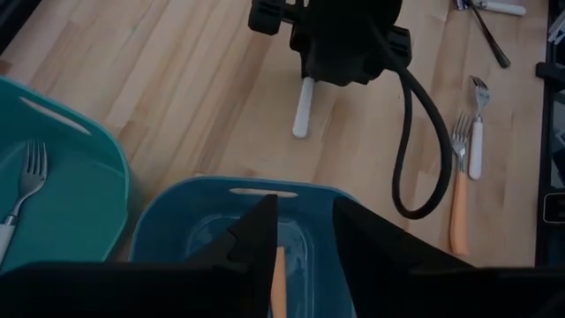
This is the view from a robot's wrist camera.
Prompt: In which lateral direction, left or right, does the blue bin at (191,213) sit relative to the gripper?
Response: left

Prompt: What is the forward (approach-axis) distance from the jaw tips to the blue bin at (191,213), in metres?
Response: 0.151

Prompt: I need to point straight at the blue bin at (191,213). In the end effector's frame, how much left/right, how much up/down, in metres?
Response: 0.103 to the left / 0.089 down

